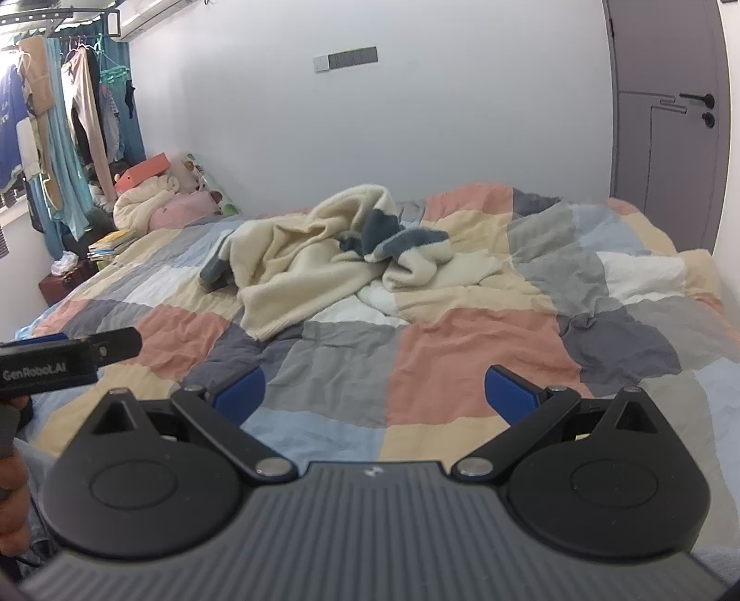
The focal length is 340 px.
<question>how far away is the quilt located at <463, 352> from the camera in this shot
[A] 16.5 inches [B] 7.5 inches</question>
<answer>[A] 16.5 inches</answer>
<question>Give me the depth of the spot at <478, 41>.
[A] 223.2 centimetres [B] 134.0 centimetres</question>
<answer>[B] 134.0 centimetres</answer>
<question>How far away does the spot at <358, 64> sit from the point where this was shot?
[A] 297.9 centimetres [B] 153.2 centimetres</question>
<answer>[B] 153.2 centimetres</answer>
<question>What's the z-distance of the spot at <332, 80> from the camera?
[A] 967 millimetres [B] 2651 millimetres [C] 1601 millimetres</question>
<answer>[C] 1601 millimetres</answer>
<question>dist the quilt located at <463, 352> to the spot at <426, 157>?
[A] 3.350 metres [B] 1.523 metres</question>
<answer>[B] 1.523 metres</answer>
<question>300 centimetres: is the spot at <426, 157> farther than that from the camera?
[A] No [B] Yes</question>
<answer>[A] No</answer>
